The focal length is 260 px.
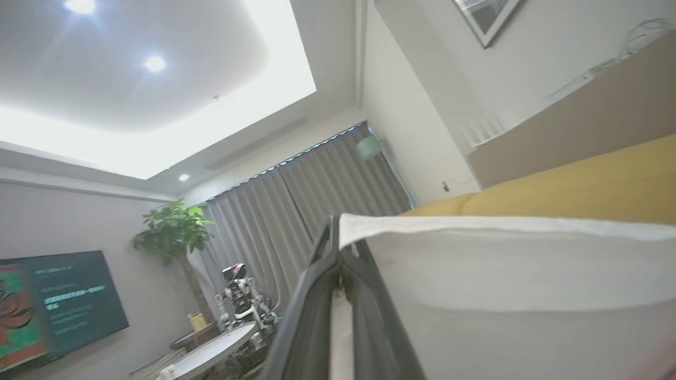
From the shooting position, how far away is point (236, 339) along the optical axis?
169.6 centimetres

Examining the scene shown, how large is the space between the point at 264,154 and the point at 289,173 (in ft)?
1.328

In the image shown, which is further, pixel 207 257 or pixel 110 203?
pixel 207 257

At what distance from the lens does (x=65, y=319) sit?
1540 millimetres

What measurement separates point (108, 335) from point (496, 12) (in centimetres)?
304.1

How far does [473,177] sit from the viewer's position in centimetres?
163.4

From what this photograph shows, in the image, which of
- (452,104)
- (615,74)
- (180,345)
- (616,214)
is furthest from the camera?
(180,345)

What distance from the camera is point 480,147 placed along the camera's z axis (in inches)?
57.73

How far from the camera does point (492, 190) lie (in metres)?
1.120

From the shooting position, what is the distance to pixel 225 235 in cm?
320.3

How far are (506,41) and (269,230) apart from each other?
2.877 meters

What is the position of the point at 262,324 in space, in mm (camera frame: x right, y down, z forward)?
(-628, 1225, 2184)

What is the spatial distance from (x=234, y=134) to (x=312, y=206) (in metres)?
1.220

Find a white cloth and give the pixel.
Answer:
(501,274)

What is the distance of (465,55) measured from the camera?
152.4 cm

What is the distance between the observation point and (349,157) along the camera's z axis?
328.2cm

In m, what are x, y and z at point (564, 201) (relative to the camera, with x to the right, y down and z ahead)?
(0.611, 0.054, 0.670)
